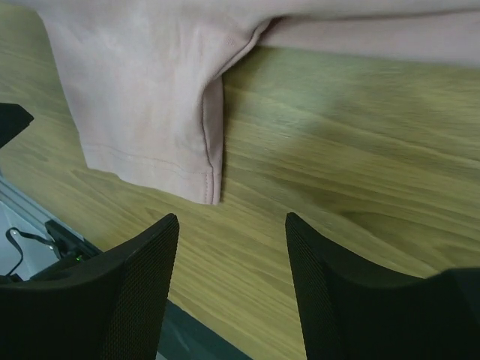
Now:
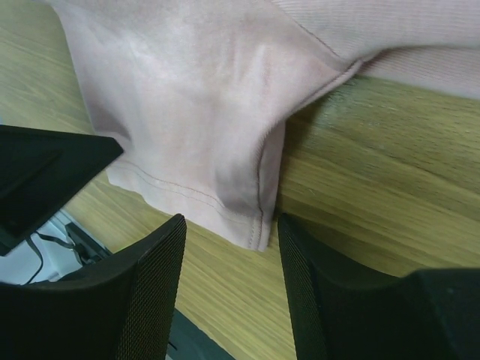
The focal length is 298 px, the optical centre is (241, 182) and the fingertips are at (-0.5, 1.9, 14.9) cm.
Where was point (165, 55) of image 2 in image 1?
[130, 44]
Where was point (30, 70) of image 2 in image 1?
[13, 71]
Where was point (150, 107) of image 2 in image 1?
[121, 92]
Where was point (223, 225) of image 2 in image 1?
[184, 187]
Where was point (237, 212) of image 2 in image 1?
[194, 171]
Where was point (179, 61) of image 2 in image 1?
[141, 48]
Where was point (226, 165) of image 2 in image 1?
[181, 129]
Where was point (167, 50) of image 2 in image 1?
[132, 40]
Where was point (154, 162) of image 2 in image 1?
[126, 140]
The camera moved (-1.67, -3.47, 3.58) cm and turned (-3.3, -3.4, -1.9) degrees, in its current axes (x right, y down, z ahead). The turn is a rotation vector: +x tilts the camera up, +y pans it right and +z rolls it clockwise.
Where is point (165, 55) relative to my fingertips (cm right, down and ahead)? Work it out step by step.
Match in image 1: (130, 44)
Lens distortion: small
Corrected for the turn = (130, 44) rotated by (3.3, 3.4, 1.9) degrees = (152, 22)
Disparity in y = 22 - 55 = -33 px
Pixels from centre = 22 - 182 = -160 px
Depth = (focal length * move down - pixels from centre * move ahead) / disparity = (298 * (-3.47) - (-160) * 3.58) / (-33) = (-1034.06 - (-572.8)) / (-33) = -461.26 / (-33) = 14.0 cm
Right of the camera = (x - centre x) * depth / focal length = (165 - 241) * 14.0 / 298 = -3.6 cm
Down from the camera = (y - centre y) * depth / focal length = (55 - 182) * 14.0 / 298 = -6.0 cm
From the fingertips = (right, down, depth) - fingertips = (-3.6, -6.0, 14.0) - (-0.5, 1.9, 14.9) = (-3.1, -7.9, -0.9) cm
Is that point where the fingertips would close? no
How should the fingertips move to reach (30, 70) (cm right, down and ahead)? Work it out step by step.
Match in image 1: (13, 71)
Lens distortion: small
Corrected for the turn = (13, 71) rotated by (3.3, 3.4, 1.9) degrees = (39, 49)
Disparity in y = 49 - 70 = -21 px
Pixels from centre = 49 - 182 = -133 px
Depth = (focal length * move down - pixels from centre * move ahead) / disparity = (298 * (-3.47) - (-133) * 3.58) / (-21) = (-1034.06 - (-476.14)) / (-21) = -557.92 / (-21) = 26.6 cm
Right of the camera: about -19.1 cm
Down from the camera: about -10.1 cm
From the fingertips = (right, down, depth) - fingertips = (-19.1, -10.1, 26.6) - (-0.5, 1.9, 14.9) = (-18.6, -12.0, 11.7) cm
Is that point where the fingertips would close? no
